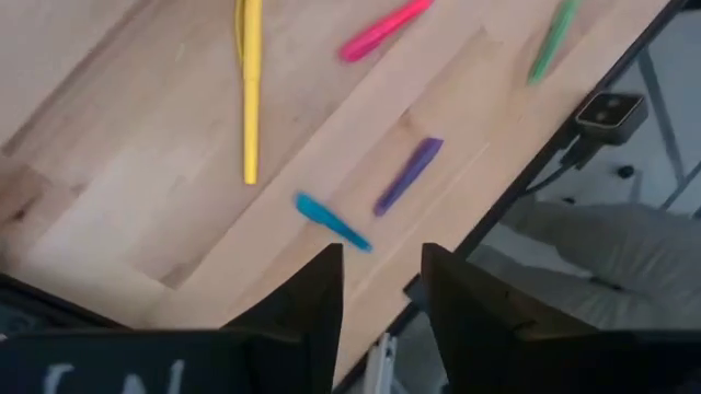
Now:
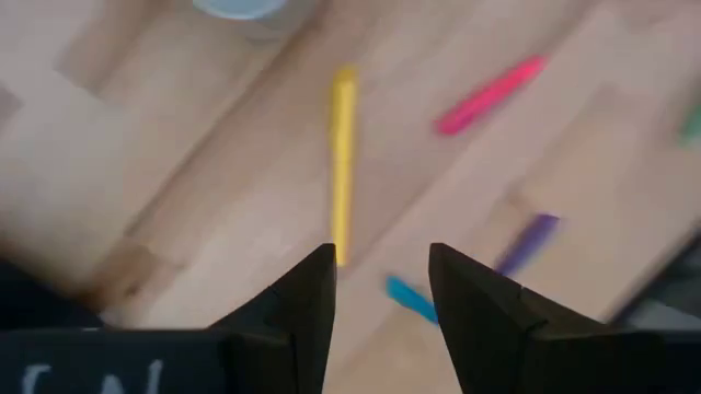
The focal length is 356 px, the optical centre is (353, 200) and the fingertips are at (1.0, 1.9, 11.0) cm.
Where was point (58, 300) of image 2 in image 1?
out of view
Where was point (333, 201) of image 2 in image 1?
[243, 119]
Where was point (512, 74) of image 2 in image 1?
[405, 9]
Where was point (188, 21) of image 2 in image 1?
out of view
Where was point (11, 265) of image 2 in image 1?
out of view
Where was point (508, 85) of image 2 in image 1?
[402, 19]
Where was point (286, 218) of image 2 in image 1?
[194, 136]
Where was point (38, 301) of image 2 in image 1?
out of view
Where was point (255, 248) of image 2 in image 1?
[160, 170]
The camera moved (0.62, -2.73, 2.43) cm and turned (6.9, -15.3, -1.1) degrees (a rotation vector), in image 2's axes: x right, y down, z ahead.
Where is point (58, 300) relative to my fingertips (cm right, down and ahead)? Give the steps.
In image 1: out of view, so can't triangulate
Depth ≈ 22.7 cm
Right of the camera ≈ -19.1 cm
Down from the camera ≈ 6.5 cm
From the fingertips = (right, down, depth) - fingertips = (-19.1, 6.5, 22.7) - (1.0, 1.9, 11.0) = (-20.1, 4.6, 11.7) cm
Between the fingers? no
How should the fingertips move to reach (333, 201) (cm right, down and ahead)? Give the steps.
In image 1: (243, 119)
Lens distortion: small
Corrected for the turn = (243, 119) rotated by (-6.9, 15.3, 1.1) degrees = (344, 165)
Shift in y = 165 - 201 = -36 px
Pixels from centre = 165 - 200 = -35 px
Depth = (focal length × move down - pixels from centre × move ahead) / shift = (356 × (-2.73) - (-35) × 2.43) / (-36) = (-971.88 - (-85.05)) / (-36) = -886.83 / (-36) = 24.6 cm
Right of the camera = (x - centre x) × depth / focal length = (333 - 353) × 24.6 / 356 = -1.4 cm
Down from the camera = (y - centre y) × depth / focal length = (201 - 200) × 24.6 / 356 = 0.1 cm
From the fingertips = (right, down, depth) - fingertips = (-1.4, 0.1, 24.6) - (1.0, 1.9, 11.0) = (-2.4, -1.8, 13.6) cm
Between the fingers? no
